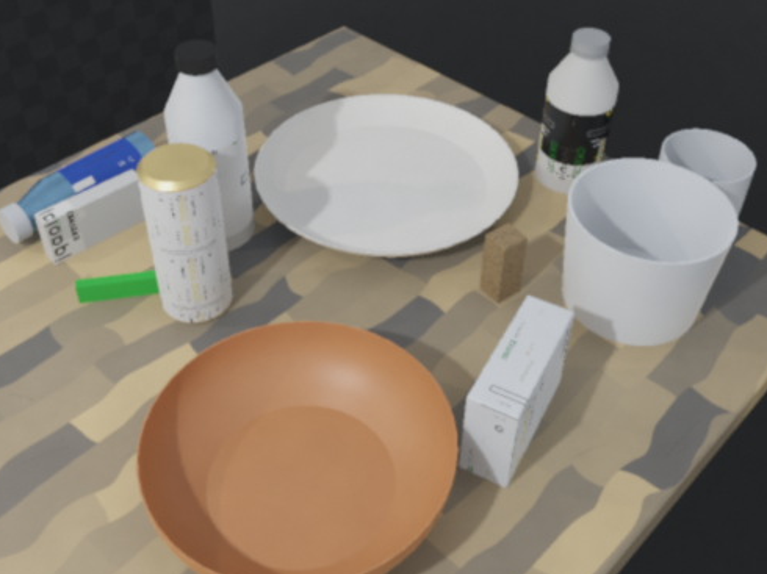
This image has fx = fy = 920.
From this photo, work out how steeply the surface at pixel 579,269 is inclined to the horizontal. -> 85 degrees
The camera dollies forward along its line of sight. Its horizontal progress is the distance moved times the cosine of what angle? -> 45 degrees
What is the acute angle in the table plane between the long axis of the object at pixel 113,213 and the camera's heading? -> 46 degrees
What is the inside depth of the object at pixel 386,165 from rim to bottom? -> 0.019 metres
